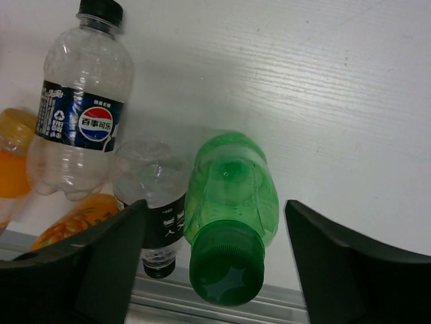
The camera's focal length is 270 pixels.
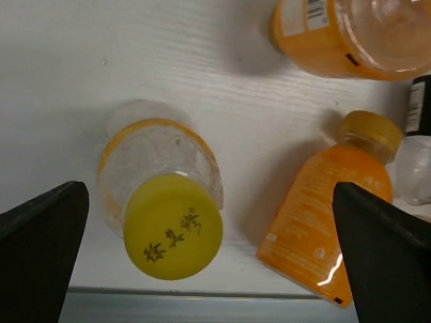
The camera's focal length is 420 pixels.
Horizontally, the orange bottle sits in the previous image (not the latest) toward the left.
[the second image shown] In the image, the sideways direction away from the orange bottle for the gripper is left.
